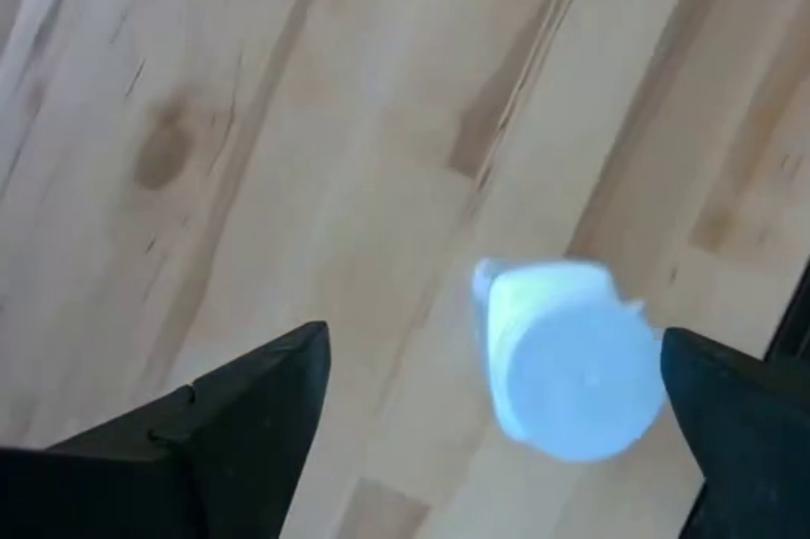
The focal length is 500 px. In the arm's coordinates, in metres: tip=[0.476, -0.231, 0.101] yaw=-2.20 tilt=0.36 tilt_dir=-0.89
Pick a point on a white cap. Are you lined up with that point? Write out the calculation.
White cap: pixel (581, 375)
Spot straight below the gripper: (496, 343)
Offset right in the image: about 0.020 m
Offset up in the image: about -0.007 m
Image right, in the arm's axes = (cos(yaw), sin(yaw)) = (cos(-2.20), sin(-2.20)) = (-0.589, -0.808)
Image up, in the arm's axes = (-sin(yaw), cos(yaw)) = (0.808, -0.589)
Move = offset right * image right + offset up * image up = 0.020 * (-0.589, -0.808) + (-0.007) * (0.808, -0.589) = (-0.017, -0.012) m
Target = tip + move = (0.476, -0.231) + (-0.017, -0.012) = (0.459, -0.243) m
Distance to move = sqrt((-0.017)^2 + (-0.012)^2) = 0.021 m
Lined up (within 0.02 m)? 0.021 >= 0.02, so no
